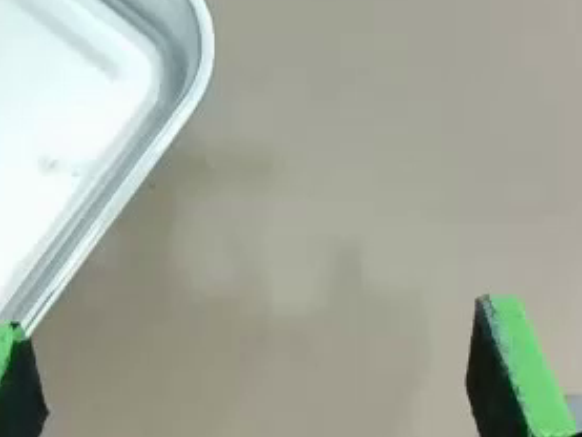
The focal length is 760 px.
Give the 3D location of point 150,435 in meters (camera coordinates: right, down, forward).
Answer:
(-0.046, 0.073, 0.246)

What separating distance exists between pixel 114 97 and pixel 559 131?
16.3 centimetres

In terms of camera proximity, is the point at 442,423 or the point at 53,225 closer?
the point at 53,225

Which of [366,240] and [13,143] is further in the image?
[366,240]

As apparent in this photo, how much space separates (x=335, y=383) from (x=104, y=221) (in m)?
0.105

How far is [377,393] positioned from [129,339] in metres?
0.087

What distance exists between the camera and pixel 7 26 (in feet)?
0.772

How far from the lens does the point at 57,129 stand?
0.784ft

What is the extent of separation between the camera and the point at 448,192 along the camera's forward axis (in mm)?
267

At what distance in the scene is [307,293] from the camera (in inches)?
10.11

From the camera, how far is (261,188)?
25.3 cm

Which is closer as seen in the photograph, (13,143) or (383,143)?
(13,143)

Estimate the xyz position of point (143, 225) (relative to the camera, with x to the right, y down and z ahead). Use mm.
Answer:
(-48, 3, 245)

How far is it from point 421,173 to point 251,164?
0.060m

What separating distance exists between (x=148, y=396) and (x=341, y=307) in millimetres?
71

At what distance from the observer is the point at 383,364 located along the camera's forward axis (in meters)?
0.262

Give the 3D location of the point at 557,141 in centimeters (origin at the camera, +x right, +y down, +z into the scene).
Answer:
(10.1, -2.8, 27.6)

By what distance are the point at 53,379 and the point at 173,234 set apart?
63 millimetres

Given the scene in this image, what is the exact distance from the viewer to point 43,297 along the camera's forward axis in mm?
196

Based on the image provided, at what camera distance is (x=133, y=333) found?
0.804 feet

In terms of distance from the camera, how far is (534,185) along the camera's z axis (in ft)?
0.899
